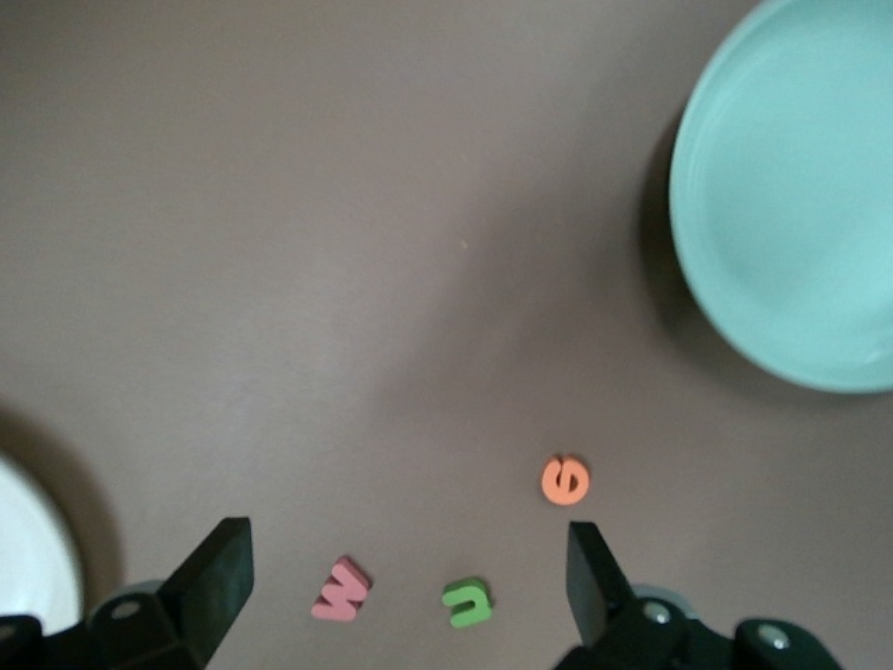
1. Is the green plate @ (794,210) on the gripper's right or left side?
right
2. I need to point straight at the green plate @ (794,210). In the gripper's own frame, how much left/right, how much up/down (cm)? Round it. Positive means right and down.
[19, -11]
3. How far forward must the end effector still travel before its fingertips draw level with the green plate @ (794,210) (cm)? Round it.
12
